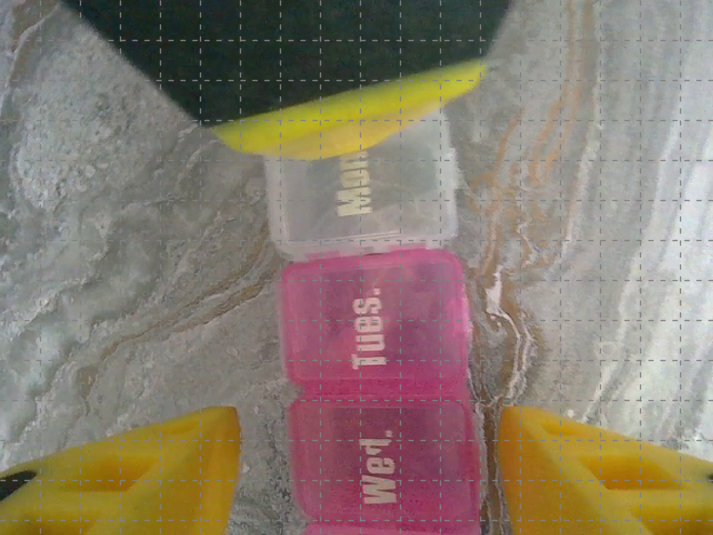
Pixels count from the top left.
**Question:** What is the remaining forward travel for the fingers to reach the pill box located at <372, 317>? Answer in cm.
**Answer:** 0.8 cm

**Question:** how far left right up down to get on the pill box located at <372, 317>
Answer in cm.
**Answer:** 0.1 cm to the right; 2.4 cm up

